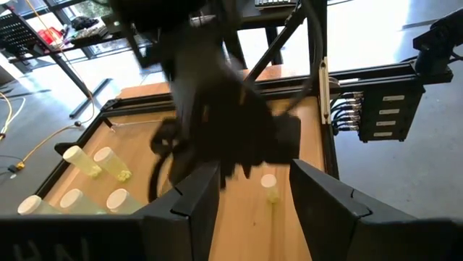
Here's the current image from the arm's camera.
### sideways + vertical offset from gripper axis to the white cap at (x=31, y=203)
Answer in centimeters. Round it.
Left by 28 centimeters; down by 14 centimeters.

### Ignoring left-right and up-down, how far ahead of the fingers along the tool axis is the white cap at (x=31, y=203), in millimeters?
162 millimeters.

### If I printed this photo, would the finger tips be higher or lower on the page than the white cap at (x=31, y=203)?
Higher.

